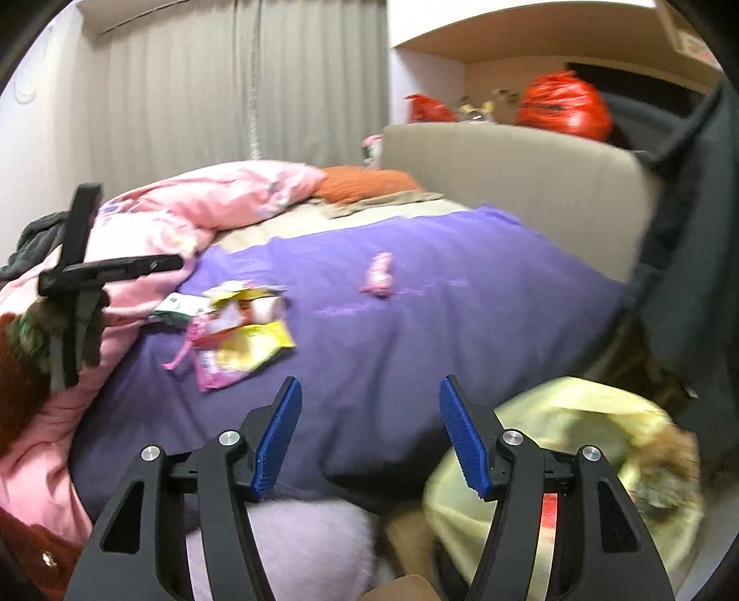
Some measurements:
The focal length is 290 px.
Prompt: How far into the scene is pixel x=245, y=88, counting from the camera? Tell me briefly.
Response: Estimated at 147.7 centimetres.

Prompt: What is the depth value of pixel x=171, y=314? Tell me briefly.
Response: 37.5 centimetres from the camera.

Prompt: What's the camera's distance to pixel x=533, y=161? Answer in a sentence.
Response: The camera is 67.6 centimetres from pixel x=533, y=161.

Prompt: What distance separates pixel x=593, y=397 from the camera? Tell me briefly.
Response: Maybe 20.1 centimetres.

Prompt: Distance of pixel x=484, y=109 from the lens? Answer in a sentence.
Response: I'd say 113.9 centimetres.

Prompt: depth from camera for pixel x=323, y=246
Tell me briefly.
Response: 65.0 centimetres or so.

